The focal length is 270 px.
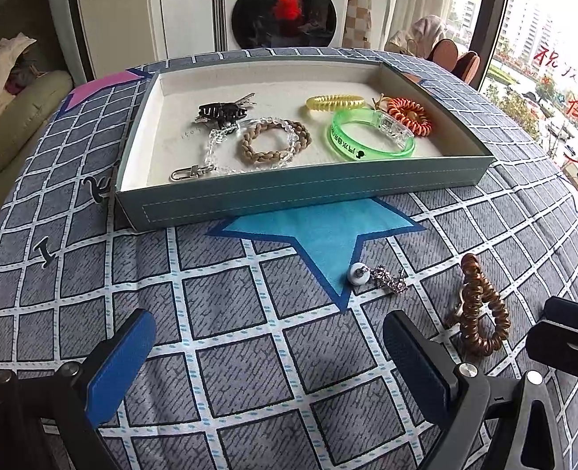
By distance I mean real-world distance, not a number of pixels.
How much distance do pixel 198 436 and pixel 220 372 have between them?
0.110ft

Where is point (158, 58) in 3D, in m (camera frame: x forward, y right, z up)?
(0.780, -0.474, 0.664)

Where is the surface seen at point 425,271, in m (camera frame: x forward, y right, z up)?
(0.154, 0.085, -0.023)

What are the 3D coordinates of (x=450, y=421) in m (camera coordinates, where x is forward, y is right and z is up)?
(0.049, 0.043, -0.048)

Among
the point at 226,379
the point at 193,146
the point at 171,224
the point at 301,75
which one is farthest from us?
the point at 301,75

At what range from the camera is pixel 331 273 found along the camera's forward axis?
149 millimetres

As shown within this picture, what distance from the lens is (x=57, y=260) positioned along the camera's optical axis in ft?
0.446

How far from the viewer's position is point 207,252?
0.494ft

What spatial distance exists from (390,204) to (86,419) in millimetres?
201

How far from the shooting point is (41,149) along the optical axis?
0.209 metres

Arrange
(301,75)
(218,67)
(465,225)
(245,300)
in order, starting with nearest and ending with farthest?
(245,300) → (465,225) → (218,67) → (301,75)

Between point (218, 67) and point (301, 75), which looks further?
point (301, 75)

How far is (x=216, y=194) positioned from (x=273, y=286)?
0.191ft

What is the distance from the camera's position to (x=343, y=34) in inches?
43.36

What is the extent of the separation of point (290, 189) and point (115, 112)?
255 millimetres

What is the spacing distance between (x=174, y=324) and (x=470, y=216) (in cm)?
22.3

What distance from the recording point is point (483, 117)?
12.96 inches

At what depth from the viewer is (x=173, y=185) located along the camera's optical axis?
131 millimetres

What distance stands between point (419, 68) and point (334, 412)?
58.9cm

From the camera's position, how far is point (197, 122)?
223mm

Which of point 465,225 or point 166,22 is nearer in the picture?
point 465,225

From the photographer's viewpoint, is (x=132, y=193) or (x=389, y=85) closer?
(x=132, y=193)

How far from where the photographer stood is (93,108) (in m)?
0.264
